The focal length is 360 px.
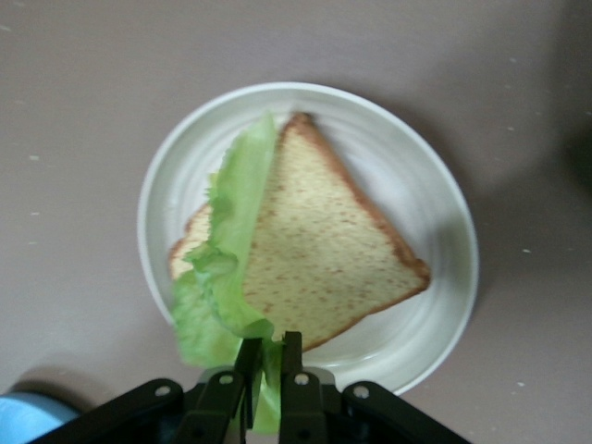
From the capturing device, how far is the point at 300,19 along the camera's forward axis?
189 mm

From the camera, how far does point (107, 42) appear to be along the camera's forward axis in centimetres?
22.7

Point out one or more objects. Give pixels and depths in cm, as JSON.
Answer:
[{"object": "leaf", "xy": [223, 295], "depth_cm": 14.5}]

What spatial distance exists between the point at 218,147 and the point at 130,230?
0.370ft

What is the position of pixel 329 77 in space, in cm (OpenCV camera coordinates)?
(1.7, -7.9, 19.3)

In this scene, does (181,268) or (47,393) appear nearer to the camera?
(181,268)

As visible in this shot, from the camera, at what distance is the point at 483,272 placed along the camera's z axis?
0.199 m

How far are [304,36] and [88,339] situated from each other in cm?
31.2

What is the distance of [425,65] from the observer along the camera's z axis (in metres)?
0.177

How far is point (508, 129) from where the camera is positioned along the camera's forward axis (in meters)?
0.174

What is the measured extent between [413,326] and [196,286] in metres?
0.127

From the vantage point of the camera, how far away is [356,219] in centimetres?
18.9

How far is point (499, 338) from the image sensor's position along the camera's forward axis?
207 mm

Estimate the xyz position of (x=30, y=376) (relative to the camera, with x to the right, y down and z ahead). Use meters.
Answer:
(-0.280, 0.160, 0.370)

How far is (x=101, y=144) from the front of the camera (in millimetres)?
252

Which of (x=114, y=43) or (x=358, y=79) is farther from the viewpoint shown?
(x=114, y=43)

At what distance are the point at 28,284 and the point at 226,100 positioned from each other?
0.916 ft

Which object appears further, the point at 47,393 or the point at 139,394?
the point at 47,393
